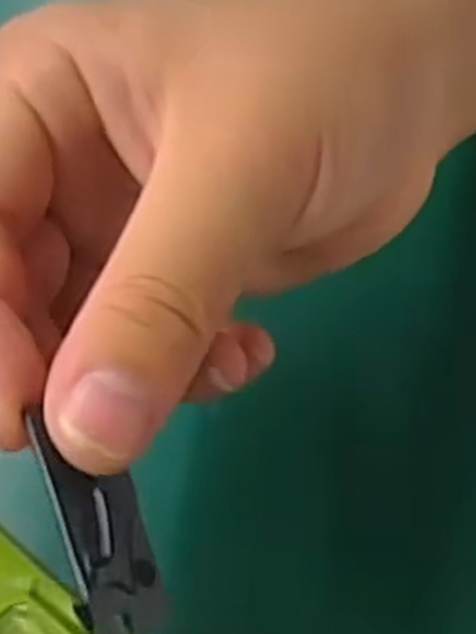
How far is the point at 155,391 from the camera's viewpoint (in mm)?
148

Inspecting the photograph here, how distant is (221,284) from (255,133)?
0.082 feet

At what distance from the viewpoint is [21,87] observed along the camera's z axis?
162mm

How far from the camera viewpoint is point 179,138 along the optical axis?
0.518 feet

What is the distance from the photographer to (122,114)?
16.6 cm

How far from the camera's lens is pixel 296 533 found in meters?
0.252

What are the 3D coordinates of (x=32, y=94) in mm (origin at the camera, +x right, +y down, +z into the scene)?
(-35, -38, 162)

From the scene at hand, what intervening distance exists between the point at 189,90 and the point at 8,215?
3.7cm

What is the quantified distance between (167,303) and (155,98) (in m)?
0.039

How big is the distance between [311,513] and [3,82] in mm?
140

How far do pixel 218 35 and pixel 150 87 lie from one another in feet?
0.050

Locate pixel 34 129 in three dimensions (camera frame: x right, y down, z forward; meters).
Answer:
(-0.034, -0.031, 0.161)

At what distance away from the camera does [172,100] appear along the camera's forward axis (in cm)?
16.3

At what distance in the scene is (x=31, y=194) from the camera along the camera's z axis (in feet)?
0.526

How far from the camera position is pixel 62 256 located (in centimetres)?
18.4

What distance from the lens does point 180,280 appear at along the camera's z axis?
150mm

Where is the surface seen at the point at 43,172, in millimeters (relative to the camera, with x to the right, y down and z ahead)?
(-33, -24, 162)
